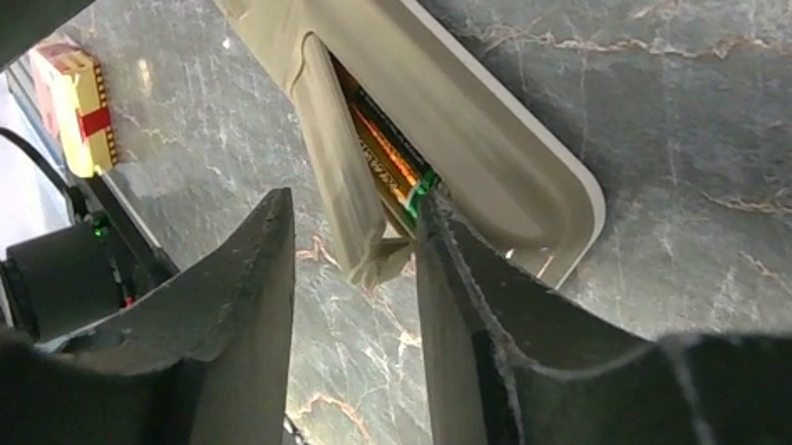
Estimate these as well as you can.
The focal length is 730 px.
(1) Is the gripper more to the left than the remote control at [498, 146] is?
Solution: Yes
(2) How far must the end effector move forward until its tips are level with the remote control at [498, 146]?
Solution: 0.5 centimetres
